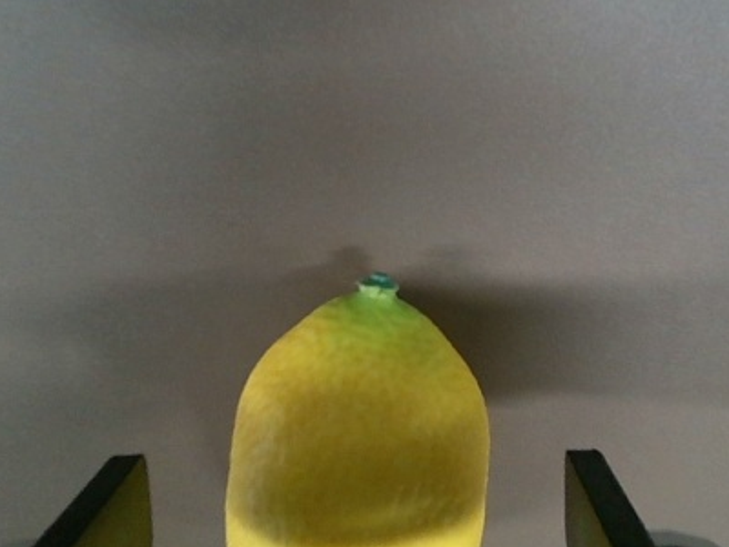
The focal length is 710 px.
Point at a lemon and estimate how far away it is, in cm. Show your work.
Pixel: (361, 429)
Edge pixels: (230, 456), (487, 456)
Size in the image = 487 - 230 = 257 px
True size ≈ 5.4 cm
Depth = focal length · true size / size in the image = 710 · 5.4 / 257 = 14.9 cm
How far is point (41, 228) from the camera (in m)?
0.18
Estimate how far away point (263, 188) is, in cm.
16.7
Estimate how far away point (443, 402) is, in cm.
14.4
